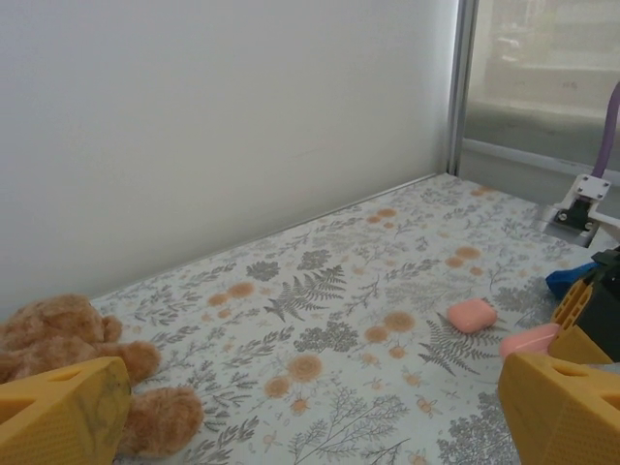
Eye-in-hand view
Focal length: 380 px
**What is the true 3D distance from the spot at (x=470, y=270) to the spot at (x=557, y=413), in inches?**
22.7 in

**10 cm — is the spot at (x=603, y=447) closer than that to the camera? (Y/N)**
Y

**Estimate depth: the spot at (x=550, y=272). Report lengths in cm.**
58.8 cm

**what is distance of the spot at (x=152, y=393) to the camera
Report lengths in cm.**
37.3 cm

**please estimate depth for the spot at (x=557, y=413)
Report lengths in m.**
0.074 m

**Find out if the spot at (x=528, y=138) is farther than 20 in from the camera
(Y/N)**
Y

